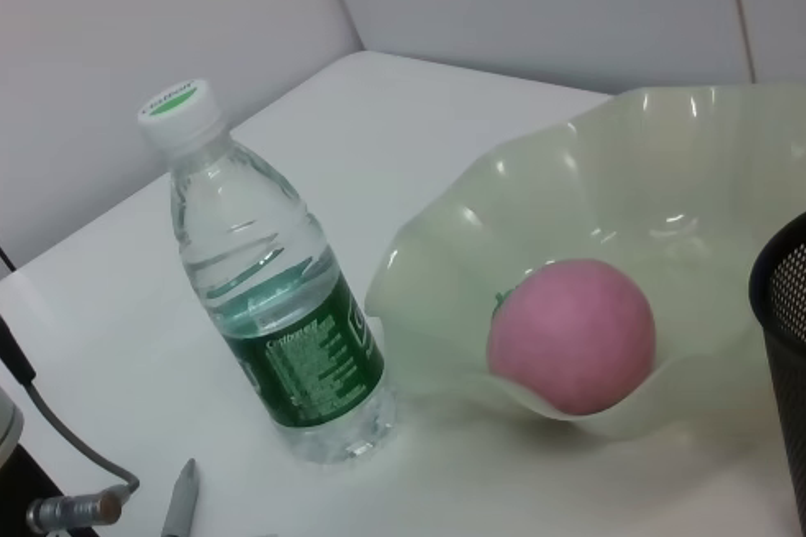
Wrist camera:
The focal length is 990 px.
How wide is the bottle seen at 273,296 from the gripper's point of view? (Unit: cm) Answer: Probably around 5.9 centimetres.
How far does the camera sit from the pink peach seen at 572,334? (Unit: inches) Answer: Estimated at 14.9 inches.
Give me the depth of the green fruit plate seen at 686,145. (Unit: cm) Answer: It's 46.4 centimetres away.
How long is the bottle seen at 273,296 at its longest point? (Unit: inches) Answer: Around 7.1 inches, longest side.
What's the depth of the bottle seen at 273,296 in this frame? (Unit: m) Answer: The bottle seen at 273,296 sits about 0.404 metres away.
